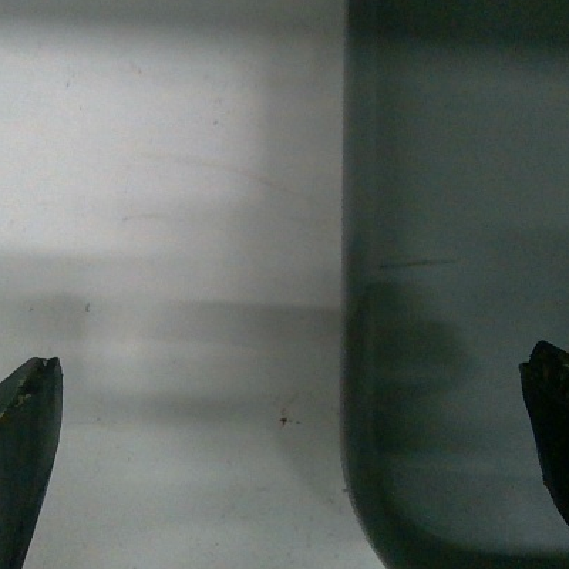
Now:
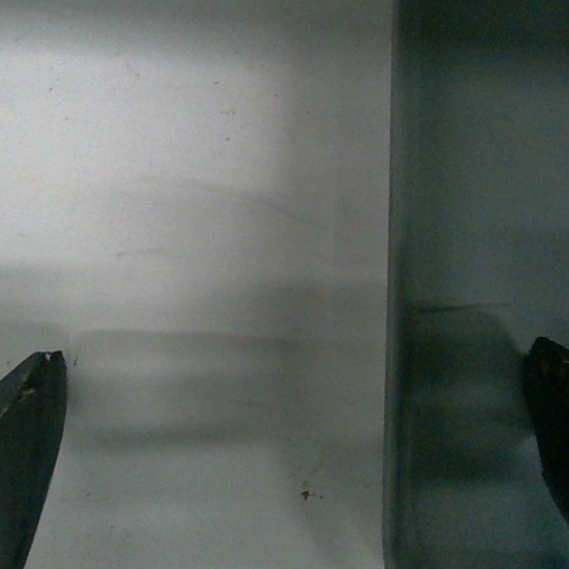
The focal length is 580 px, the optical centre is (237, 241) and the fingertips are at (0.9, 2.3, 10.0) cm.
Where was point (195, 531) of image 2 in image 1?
[187, 459]
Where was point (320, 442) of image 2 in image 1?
[296, 374]
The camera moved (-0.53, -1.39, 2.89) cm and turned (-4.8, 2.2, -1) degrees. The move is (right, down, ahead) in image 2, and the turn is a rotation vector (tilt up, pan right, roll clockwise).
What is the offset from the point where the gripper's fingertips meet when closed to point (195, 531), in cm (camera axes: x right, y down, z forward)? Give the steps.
Match in image 1: (187, 459)
Lens distortion: small
Without the rotation = (187, 459) rotated by (4.8, -2.2, 1) degrees = (163, 405)
Disparity in y = 405 - 531 = -126 px
Pixels from centre = 405 - 241 = 164 px
Depth = (focal length × move down - pixels from centre × move ahead) / disparity = (580 × (-1.39) - 164 × 2.89) / (-126) = (-806.2 - 473.96) / (-126) = -1280.16 / (-126) = 10.2 cm
Right of the camera = (x - centre x) × depth / focal length = (195 - 237) × 10.2 / 580 = -0.7 cm
Down from the camera = (y - centre y) × depth / focal length = (531 - 241) × 10.2 / 580 = 5.1 cm
From the fingertips = (right, down, depth) - fingertips = (-0.7, 5.1, 10.2) - (0.9, 2.3, 10.0) = (-1.6, 2.8, 0.2) cm
Between the fingers? no
